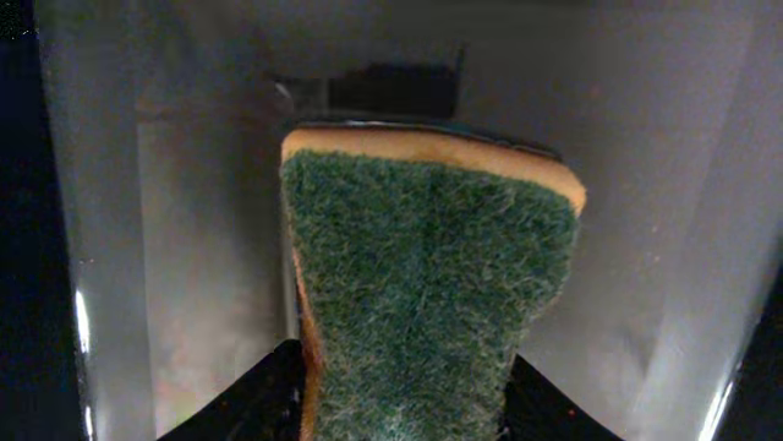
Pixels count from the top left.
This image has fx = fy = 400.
from the fingertips, is the sponge at (433, 214) under 9.3 cm away
a) Yes
b) No
Answer:
a)
